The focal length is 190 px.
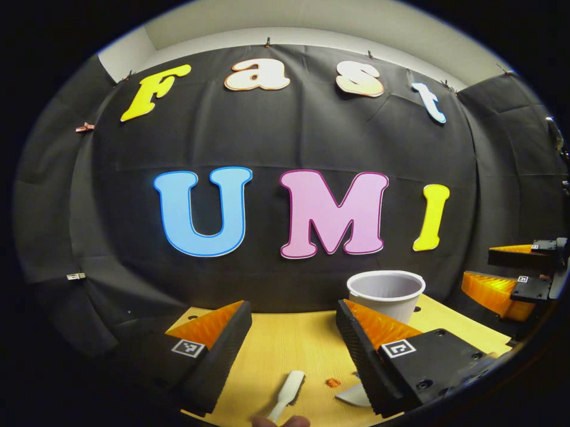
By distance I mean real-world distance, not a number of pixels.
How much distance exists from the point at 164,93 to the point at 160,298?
95.1 cm

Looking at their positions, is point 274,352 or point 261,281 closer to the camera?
point 274,352

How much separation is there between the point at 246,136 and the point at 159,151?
12.25 inches

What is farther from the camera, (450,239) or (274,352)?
(450,239)

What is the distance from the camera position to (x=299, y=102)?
21.80 inches

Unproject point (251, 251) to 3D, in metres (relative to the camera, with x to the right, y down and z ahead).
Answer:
(-0.106, 0.136, 0.577)

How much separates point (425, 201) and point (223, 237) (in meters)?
0.73

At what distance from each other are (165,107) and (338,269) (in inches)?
36.99

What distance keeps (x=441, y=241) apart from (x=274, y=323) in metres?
0.77

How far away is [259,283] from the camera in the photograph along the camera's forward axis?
597 mm

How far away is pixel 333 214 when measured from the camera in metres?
0.56

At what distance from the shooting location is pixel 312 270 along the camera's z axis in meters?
0.59

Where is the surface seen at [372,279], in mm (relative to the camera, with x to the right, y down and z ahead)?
(282, 242, 533)

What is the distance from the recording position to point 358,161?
21.89 inches

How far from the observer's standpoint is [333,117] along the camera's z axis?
0.56 m

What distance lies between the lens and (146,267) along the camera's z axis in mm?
539

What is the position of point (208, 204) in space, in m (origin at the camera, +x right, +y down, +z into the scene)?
(-0.232, -0.032, 0.543)

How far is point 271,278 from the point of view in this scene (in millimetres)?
596

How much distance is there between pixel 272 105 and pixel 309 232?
497mm

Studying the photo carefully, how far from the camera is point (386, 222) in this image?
22.73 inches
